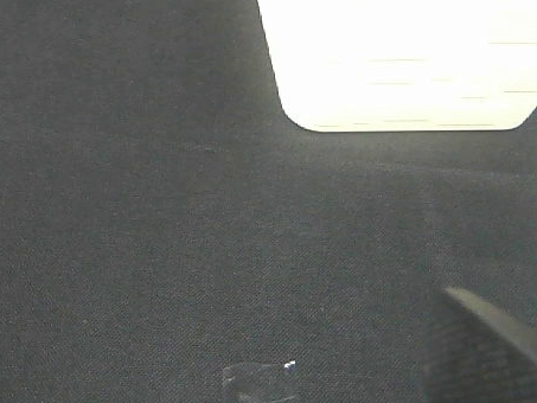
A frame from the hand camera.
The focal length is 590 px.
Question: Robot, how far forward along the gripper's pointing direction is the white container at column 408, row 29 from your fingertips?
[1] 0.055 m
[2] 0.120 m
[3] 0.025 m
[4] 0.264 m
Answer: 4

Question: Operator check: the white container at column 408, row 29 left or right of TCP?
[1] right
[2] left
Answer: 1

